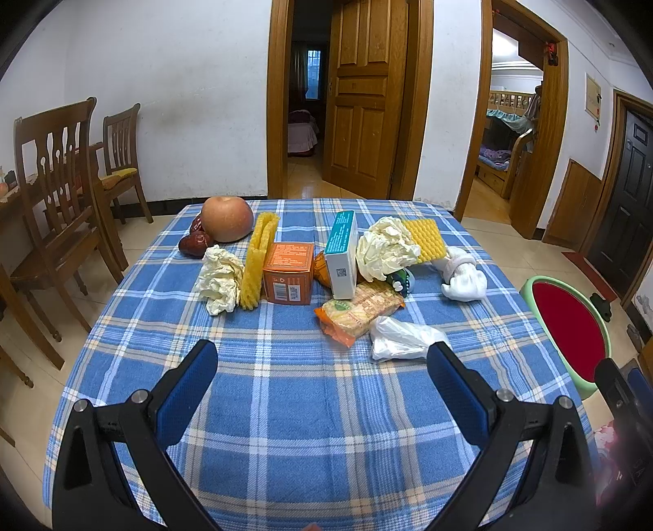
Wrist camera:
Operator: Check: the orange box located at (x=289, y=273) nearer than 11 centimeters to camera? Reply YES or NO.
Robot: NO
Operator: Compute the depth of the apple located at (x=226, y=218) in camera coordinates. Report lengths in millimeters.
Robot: 312 millimeters
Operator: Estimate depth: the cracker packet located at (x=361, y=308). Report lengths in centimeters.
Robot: 22.4 centimeters
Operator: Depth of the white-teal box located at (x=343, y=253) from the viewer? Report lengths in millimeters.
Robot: 201 millimeters
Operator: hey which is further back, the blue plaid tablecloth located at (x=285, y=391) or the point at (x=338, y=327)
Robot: the point at (x=338, y=327)
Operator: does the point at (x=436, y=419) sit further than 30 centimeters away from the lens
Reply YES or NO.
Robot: NO
